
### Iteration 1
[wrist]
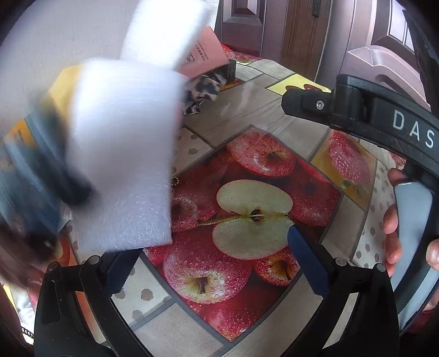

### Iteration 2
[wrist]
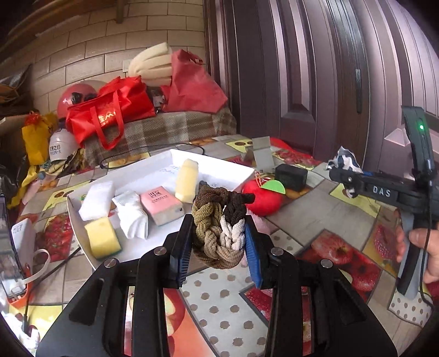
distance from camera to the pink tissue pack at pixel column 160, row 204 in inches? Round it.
9

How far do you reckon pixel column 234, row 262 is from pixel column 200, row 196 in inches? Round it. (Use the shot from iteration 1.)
2

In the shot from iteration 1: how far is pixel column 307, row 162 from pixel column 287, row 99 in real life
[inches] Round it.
3

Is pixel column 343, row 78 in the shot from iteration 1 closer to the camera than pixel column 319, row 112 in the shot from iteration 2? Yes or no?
yes

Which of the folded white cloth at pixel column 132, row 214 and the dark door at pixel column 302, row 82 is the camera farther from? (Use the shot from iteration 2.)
dark door

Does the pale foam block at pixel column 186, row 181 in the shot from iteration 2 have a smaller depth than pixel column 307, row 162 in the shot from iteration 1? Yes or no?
no

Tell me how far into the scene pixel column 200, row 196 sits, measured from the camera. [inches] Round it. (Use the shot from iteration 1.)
5

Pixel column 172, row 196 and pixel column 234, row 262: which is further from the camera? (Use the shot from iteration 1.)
pixel column 172, row 196

